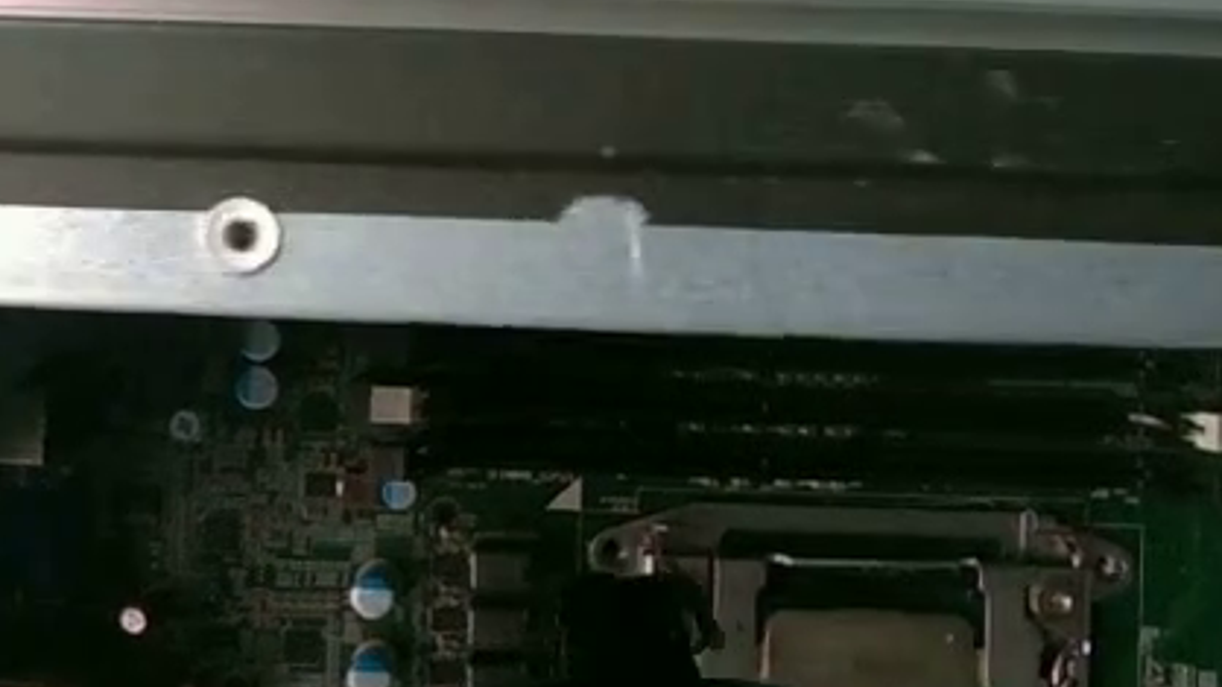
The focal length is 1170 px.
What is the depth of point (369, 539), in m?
0.22
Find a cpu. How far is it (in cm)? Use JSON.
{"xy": [869, 647], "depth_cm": 21.1}
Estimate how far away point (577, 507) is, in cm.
22.0
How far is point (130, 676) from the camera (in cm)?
21.4
